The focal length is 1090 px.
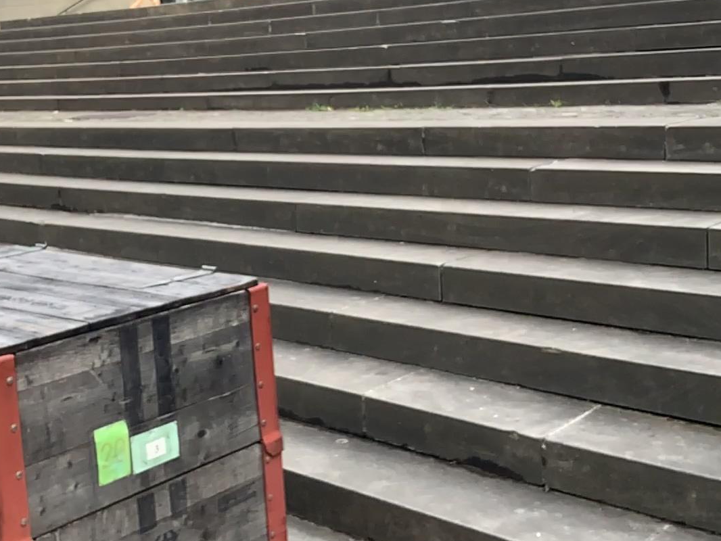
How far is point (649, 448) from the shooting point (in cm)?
308

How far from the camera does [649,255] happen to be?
397cm

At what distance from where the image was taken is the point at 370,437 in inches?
140

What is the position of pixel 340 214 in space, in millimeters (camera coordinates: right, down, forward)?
(-93, -255, 4988)

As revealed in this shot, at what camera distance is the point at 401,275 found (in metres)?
4.34

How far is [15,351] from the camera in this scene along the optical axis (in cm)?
223

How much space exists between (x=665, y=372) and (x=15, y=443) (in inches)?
79.3

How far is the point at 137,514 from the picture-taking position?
8.15 feet

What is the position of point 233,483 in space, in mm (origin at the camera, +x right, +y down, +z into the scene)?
(-315, 528, 2717)

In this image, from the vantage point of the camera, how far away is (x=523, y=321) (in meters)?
3.85

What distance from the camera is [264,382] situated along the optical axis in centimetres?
273

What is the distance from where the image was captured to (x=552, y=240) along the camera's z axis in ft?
14.1

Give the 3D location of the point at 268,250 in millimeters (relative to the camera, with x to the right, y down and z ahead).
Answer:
(-407, -89, 4836)
